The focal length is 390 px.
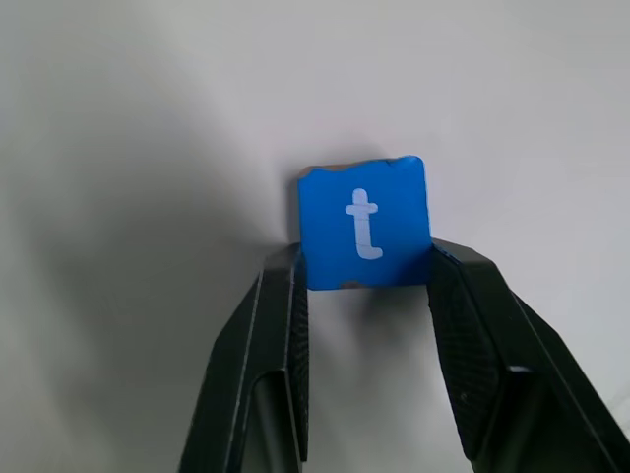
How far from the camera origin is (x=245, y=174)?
11.0 centimetres

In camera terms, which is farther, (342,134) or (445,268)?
(342,134)

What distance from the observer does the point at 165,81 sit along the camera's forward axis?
0.367 feet

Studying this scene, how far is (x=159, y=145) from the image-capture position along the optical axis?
0.360 ft

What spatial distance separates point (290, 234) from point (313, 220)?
0.01m

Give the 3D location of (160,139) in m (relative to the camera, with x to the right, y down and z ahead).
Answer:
(-0.042, -0.027, 0.110)

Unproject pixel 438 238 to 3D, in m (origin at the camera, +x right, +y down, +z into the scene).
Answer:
(0.033, 0.001, 0.099)

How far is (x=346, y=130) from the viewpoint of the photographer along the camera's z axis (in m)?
0.11

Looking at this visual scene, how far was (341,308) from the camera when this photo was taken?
106mm

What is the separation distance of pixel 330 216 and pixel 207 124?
0.149 ft

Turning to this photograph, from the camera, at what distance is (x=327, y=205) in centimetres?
9.8

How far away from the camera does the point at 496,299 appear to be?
0.07 metres

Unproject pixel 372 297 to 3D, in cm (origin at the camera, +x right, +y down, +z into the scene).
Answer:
(1.7, 1.7, 10.7)

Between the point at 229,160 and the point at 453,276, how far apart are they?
68 mm

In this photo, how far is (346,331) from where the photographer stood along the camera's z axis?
0.10 m

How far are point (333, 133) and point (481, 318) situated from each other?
0.221ft

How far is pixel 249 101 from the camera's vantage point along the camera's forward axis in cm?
11.2

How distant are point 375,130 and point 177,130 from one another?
0.186 feet

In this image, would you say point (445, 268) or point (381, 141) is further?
point (381, 141)

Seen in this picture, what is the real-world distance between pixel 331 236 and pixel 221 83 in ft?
0.18
